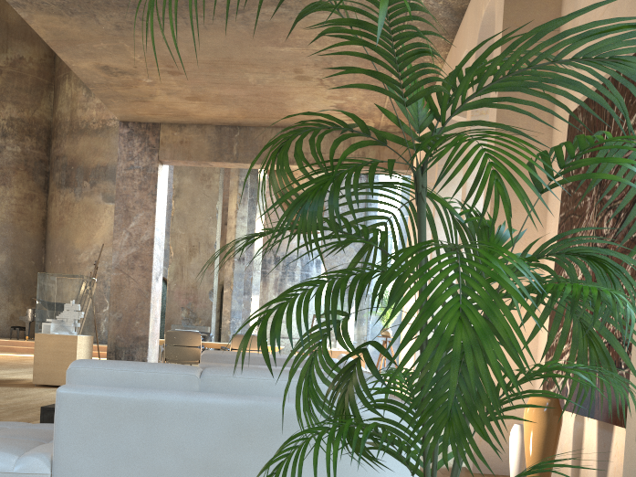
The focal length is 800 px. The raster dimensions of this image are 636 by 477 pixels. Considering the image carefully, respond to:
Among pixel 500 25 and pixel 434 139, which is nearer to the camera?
pixel 434 139

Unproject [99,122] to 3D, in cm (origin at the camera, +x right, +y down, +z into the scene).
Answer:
(-688, -361, 2574)

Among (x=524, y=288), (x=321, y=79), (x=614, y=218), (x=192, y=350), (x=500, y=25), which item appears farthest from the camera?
(x=192, y=350)

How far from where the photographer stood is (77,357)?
10.6 m

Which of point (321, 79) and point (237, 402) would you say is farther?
point (321, 79)

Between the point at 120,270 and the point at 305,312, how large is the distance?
10.3 metres

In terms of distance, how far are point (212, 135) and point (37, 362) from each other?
4.06 m

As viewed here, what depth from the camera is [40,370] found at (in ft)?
34.6

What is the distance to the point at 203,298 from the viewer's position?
18.5 m

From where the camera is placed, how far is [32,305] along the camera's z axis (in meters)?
26.4

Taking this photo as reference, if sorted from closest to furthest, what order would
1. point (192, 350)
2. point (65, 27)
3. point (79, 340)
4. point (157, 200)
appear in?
point (65, 27) < point (79, 340) < point (157, 200) < point (192, 350)

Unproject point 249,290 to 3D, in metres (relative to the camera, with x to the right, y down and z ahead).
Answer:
(-1.67, 1.25, 19.64)

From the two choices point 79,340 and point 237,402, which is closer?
point 237,402

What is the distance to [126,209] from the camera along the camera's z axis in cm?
1173

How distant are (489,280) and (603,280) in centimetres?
34

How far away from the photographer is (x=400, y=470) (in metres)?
2.81

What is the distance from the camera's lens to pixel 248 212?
64.8 ft

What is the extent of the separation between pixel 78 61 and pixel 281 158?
7.89 meters

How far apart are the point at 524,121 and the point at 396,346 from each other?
128 feet

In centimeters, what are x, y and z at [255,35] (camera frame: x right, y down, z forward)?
(-64, -200, 840)

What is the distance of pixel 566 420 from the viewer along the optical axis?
4.72 m

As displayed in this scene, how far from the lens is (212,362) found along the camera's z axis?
6.25 m

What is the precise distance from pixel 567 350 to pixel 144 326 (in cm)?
801
